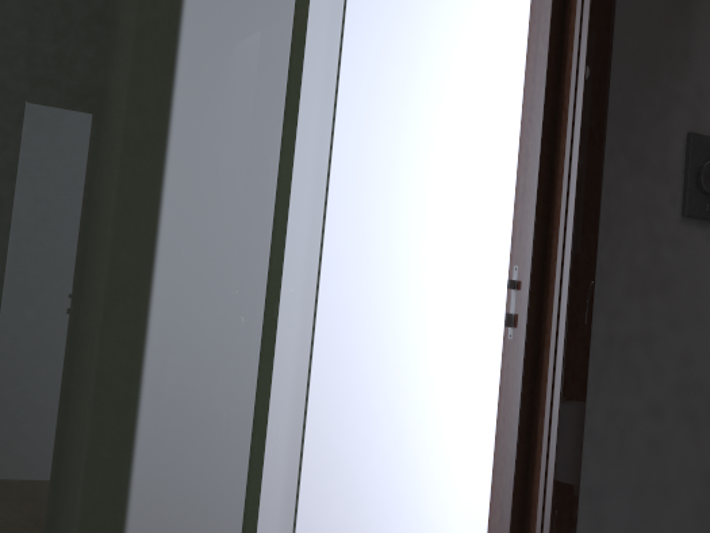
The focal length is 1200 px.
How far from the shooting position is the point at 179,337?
1.03 metres

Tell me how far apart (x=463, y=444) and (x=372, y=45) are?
1.30 metres

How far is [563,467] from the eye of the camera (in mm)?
2105

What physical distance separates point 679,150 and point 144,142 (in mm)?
1460

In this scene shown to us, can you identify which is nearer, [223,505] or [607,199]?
[223,505]

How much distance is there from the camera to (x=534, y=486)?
7.02ft

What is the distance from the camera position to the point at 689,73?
2.26 m

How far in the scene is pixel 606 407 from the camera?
2.15 metres

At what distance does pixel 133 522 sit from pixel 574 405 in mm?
1246

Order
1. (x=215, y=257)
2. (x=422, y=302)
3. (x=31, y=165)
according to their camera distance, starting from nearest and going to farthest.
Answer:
(x=31, y=165), (x=215, y=257), (x=422, y=302)

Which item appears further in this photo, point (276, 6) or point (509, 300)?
point (509, 300)

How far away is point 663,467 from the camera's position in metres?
2.21

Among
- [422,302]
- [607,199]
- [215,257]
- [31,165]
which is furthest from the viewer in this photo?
[422,302]

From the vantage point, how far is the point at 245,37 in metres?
1.07

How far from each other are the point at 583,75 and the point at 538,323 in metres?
0.46

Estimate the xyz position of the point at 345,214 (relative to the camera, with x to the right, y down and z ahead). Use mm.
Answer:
(-28, -160, 3691)

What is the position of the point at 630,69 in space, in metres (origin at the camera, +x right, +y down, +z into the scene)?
(0.51, -0.37, 2.20)

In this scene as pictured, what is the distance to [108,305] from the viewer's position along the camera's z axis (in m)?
1.01

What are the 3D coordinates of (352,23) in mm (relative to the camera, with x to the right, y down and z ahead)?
(-7, -752, 3720)

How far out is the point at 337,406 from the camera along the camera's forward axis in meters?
3.66

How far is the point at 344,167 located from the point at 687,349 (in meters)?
1.66

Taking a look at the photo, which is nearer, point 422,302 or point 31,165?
point 31,165

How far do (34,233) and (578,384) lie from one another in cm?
134
